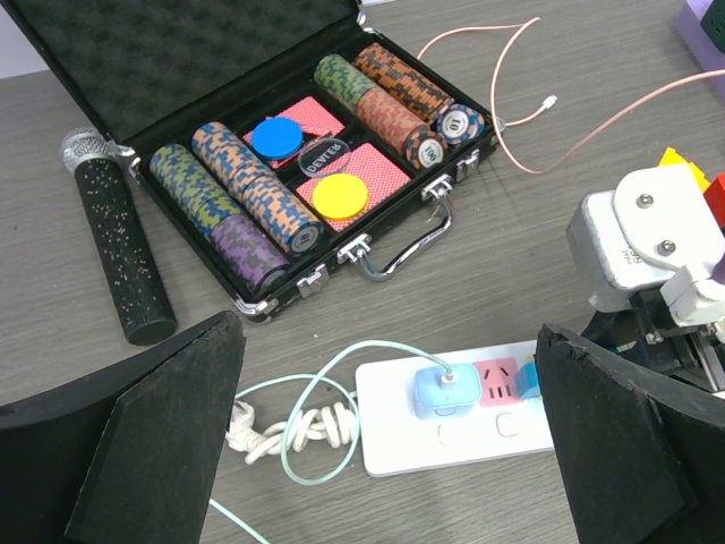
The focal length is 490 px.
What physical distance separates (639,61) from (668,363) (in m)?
0.48

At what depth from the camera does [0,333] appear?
43.4 centimetres

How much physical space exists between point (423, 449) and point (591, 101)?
415 mm

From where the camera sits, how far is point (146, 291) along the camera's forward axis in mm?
409

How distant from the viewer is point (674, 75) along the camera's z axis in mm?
526

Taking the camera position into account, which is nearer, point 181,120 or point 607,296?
point 607,296

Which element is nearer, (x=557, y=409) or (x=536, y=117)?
(x=557, y=409)

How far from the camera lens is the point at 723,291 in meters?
0.14

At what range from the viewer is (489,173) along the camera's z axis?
1.569ft

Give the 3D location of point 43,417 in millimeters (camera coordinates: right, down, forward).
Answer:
(-45, 21, 72)

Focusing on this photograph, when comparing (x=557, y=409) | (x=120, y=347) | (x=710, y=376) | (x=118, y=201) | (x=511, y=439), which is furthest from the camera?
(x=118, y=201)

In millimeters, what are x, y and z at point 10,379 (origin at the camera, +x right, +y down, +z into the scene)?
(-283, 86, 414)

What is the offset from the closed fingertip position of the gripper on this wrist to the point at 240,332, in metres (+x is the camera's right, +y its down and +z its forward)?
(-0.045, -0.001, 0.001)

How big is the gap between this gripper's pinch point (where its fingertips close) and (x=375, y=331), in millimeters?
262

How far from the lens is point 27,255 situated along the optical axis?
470 millimetres

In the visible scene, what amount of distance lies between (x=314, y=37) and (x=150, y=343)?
35.2cm

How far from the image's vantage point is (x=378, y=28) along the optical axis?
1.946 feet

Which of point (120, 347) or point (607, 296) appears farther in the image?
point (120, 347)

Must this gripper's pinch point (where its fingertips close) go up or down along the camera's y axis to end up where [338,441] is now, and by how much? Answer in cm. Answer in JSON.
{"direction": "down", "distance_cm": 10.0}

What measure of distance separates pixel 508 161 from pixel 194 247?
0.31 meters

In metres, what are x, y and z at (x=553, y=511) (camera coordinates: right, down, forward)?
(0.135, 0.170, 0.335)

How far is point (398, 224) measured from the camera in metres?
0.46

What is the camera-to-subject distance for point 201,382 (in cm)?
11.8

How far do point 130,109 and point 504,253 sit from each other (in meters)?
0.37

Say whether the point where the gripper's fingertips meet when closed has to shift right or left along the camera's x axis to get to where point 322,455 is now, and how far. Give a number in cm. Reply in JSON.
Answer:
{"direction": "left", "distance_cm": 3.8}

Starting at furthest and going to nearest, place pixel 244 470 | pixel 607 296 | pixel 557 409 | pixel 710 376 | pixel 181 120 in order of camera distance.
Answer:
pixel 181 120 → pixel 244 470 → pixel 710 376 → pixel 607 296 → pixel 557 409

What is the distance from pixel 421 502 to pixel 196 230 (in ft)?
0.95
